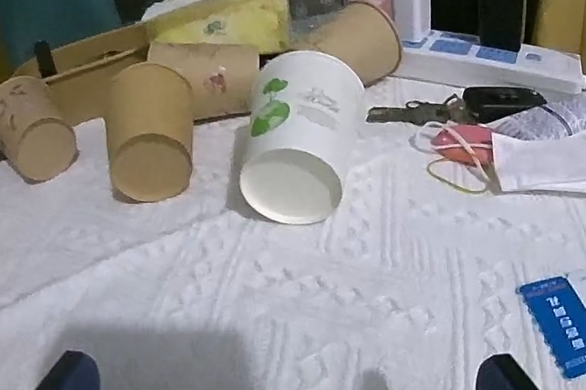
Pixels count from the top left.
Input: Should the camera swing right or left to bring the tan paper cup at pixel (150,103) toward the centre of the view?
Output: left
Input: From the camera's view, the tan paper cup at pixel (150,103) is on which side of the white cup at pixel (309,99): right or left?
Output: left
